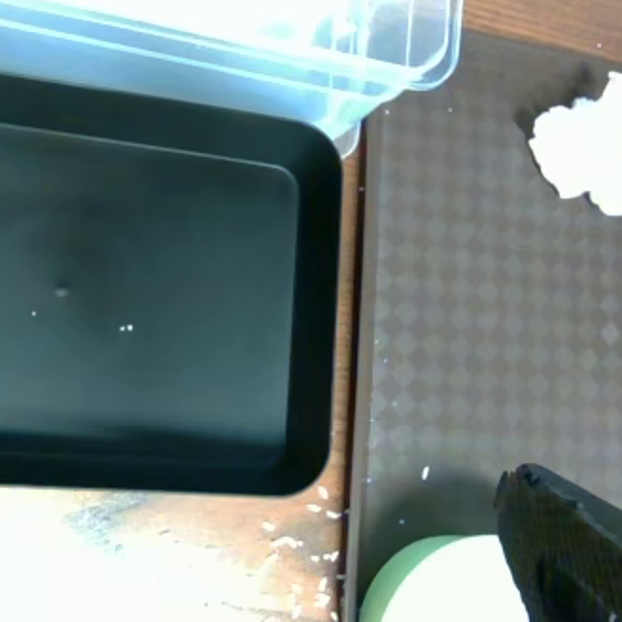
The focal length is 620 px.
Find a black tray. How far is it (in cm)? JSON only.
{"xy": [29, 273], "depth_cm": 31.1}
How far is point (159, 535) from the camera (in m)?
0.307
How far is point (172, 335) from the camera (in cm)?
32.2
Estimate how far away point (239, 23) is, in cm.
35.8
